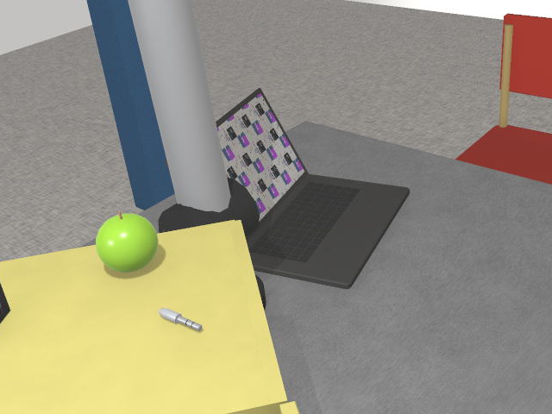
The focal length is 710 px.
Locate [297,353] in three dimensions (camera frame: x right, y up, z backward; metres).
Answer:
(0.032, -0.212, -1.028)

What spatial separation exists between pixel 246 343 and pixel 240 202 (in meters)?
0.383

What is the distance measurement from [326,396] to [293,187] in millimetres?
562

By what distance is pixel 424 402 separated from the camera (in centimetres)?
91.9

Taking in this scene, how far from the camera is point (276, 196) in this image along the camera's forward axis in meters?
1.376

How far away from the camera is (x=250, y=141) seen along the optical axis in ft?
4.455

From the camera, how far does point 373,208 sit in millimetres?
1332

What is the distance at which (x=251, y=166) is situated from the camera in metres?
1.340

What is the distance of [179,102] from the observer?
0.926 metres

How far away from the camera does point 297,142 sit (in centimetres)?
164.4

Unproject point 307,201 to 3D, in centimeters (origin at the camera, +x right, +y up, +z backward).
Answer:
(6.1, 1.1, -137.9)

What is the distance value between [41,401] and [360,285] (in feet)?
2.024

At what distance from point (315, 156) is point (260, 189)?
0.877 feet

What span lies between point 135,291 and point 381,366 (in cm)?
38.9

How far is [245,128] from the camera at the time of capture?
1356 mm

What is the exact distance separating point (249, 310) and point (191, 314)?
6.0 cm

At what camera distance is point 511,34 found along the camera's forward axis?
2.283 meters

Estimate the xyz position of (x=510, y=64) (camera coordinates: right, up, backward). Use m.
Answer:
(0.780, 0.476, -2.335)
